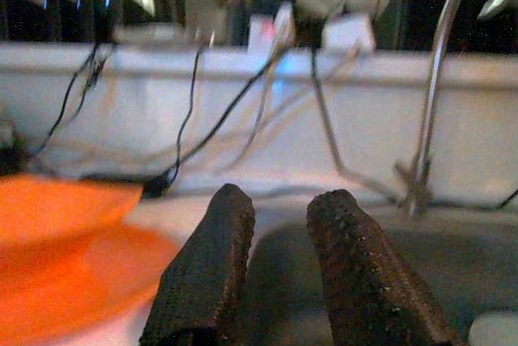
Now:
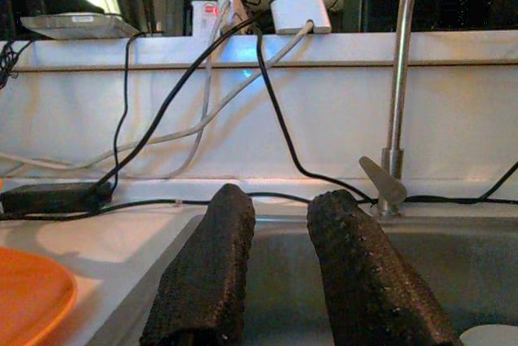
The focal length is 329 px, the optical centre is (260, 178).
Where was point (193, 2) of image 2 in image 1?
[250, 19]
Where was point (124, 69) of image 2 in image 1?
[192, 75]
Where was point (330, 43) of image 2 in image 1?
[373, 63]
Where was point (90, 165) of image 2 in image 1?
[154, 157]
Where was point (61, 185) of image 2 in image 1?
[129, 172]
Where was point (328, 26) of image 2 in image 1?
[372, 49]
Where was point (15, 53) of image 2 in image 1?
[102, 60]
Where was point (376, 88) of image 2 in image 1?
[409, 104]
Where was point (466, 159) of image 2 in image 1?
[487, 171]
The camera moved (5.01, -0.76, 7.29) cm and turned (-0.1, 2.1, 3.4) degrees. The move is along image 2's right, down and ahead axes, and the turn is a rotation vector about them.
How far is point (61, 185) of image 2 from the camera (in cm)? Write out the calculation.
Same point in image 1: (129, 172)
Lens distortion: small
Without the rotation = (129, 172) rotated by (0.1, -2.1, -3.4) degrees = (115, 180)
Shift in x = 115 - 61 = 54 px
Pixels from centre = 115 - 260 = -145 px
Depth = (focal length · move right - pixels from centre · move ahead) / shift = (329 · 5.01 - (-145) · 7.29) / 54 = (1648.29 - (-1057.05)) / 54 = 2705.34 / 54 = 50.1 cm
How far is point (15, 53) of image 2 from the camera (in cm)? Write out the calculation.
Same point in image 1: (102, 60)
Lens distortion: small
Without the rotation = (102, 60) rotated by (0.1, -2.1, -3.4) degrees = (80, 67)
Shift in x = 80 - 15 = 65 px
Pixels from centre = 80 - 260 = -180 px
Depth = (focal length · move right - pixels from centre · move ahead) / shift = (329 · 5.01 - (-180) · 7.29) / 65 = (1648.29 - (-1312.2)) / 65 = 2960.49 / 65 = 45.5 cm
